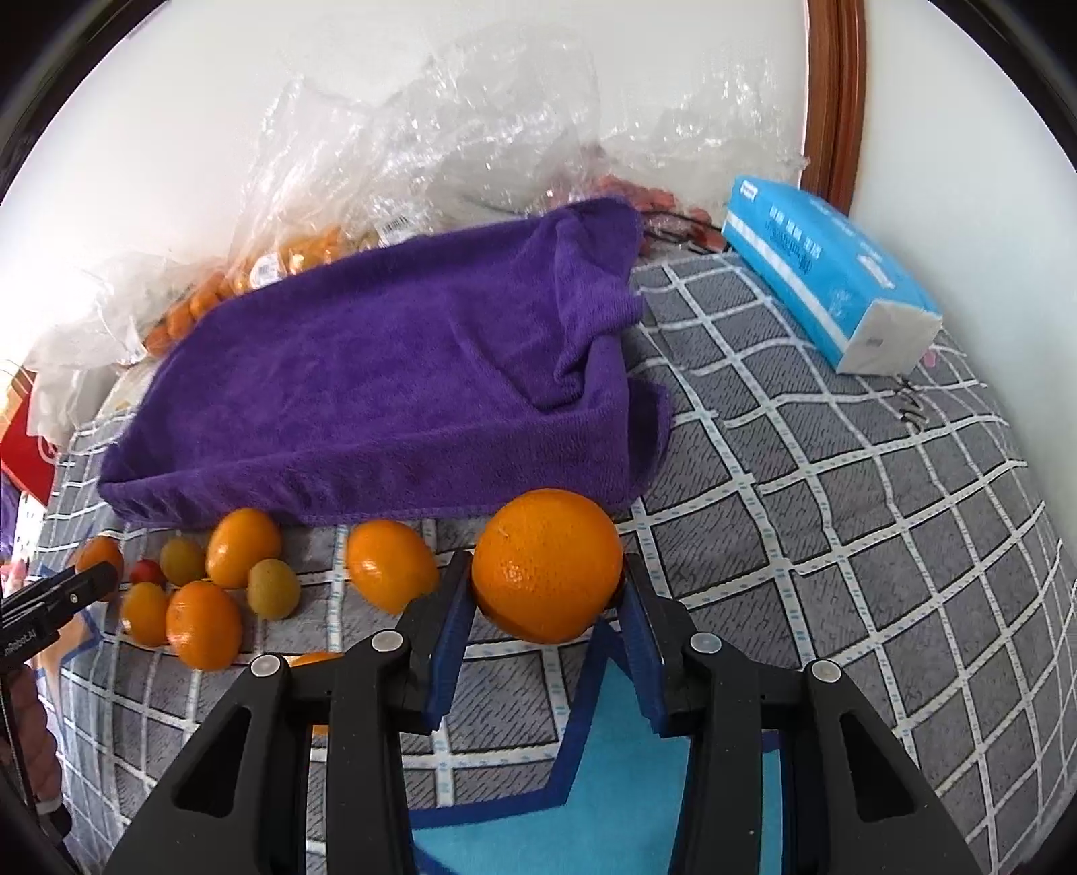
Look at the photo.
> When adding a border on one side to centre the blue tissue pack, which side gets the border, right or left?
Right
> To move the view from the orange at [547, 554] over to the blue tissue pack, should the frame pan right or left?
Right
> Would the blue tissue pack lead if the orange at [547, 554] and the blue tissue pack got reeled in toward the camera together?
No
